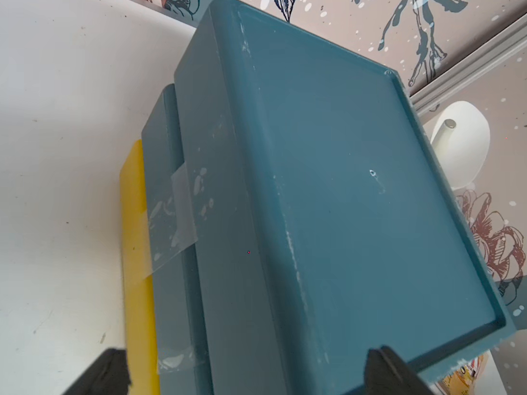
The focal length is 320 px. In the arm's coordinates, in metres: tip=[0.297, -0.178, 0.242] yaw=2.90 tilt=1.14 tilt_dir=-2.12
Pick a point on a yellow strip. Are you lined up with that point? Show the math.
Yellow strip: pixel (137, 258)
Where the gripper would land if lowered vertically: (91, 385)
Offset right in the picture ≈ 0.004 m
Offset up in the picture ≈ 0.081 m
Picture right, in the arm's axes = (cos(yaw), sin(yaw)) = (cos(2.90), sin(2.90)) = (-0.971, 0.239)
Picture up, in the arm's axes = (-sin(yaw), cos(yaw)) = (-0.239, -0.971)
Move = offset right × picture right + offset up × picture up = 0.004 × (-0.971, 0.239) + 0.081 × (-0.239, -0.971) = (-0.023, -0.078) m
New position = tip + move = (0.297, -0.178) + (-0.023, -0.078) = (0.274, -0.256) m
Length of the move = √((-0.023)² + (-0.078)²) = 0.081 m
Lined up (within 0.02 m)? 0.081 ≥ 0.02, so no
